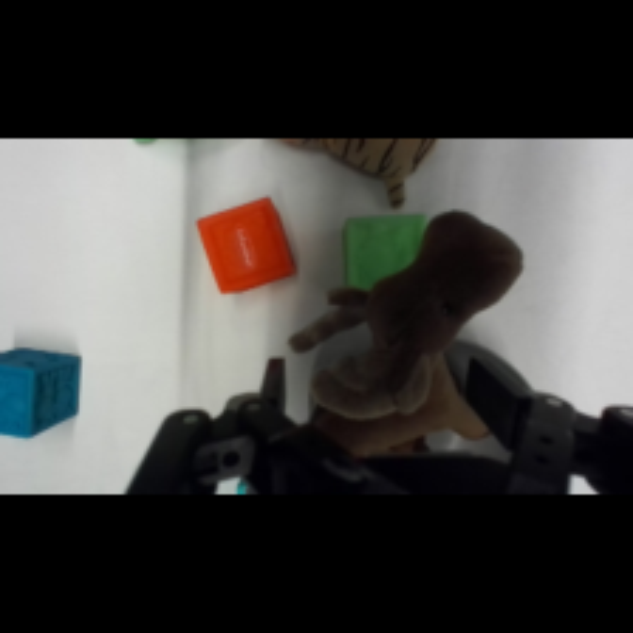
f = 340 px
the red block seen at (244, 244) - width - 0.056 metres.
the red block seen at (244, 244) observed depth - 0.241 metres.
